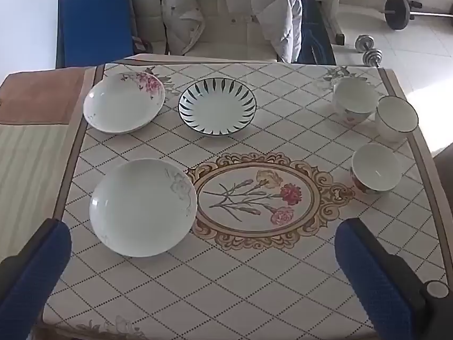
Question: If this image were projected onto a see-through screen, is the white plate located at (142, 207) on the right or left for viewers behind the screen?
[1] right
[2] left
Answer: 1

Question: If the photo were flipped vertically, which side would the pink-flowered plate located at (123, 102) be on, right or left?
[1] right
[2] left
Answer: 2

